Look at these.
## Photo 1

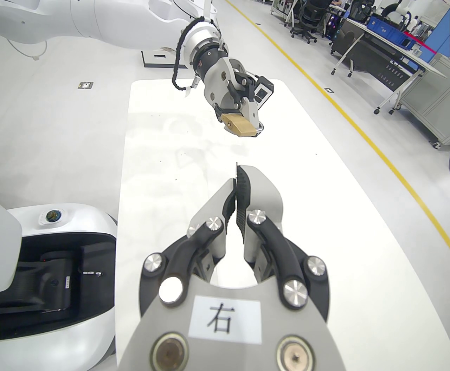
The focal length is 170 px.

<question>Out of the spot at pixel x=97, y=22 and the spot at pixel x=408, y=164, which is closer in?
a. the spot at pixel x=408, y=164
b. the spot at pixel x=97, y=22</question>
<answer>b. the spot at pixel x=97, y=22</answer>
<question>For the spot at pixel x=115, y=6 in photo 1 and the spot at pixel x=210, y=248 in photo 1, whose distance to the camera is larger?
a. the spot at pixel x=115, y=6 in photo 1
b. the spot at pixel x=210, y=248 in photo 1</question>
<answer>a. the spot at pixel x=115, y=6 in photo 1</answer>
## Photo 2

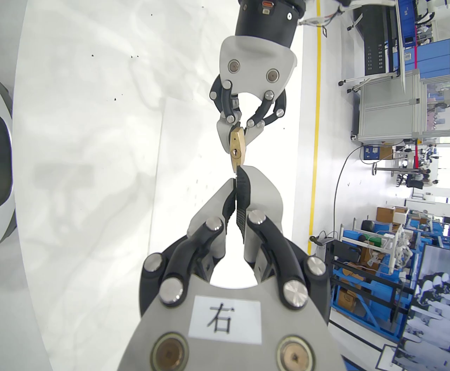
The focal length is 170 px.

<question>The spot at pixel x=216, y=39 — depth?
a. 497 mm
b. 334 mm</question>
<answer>b. 334 mm</answer>
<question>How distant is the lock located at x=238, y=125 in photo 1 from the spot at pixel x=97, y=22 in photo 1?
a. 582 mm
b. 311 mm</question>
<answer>b. 311 mm</answer>
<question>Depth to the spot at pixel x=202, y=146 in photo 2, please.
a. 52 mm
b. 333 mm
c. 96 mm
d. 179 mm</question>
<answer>b. 333 mm</answer>
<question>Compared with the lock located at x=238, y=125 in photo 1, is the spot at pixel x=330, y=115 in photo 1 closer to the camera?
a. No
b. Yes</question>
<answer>a. No</answer>
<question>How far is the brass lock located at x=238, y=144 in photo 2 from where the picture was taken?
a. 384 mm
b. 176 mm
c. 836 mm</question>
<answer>b. 176 mm</answer>
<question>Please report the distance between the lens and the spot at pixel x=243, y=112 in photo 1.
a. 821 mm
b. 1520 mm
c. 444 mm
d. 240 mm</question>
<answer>d. 240 mm</answer>
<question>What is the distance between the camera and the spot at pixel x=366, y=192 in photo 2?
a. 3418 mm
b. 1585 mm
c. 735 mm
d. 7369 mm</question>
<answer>a. 3418 mm</answer>
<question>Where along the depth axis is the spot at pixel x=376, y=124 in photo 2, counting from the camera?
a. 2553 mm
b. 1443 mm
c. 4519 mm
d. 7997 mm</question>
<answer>a. 2553 mm</answer>
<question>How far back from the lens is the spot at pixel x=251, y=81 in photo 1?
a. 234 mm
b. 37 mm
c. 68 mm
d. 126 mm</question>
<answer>a. 234 mm</answer>
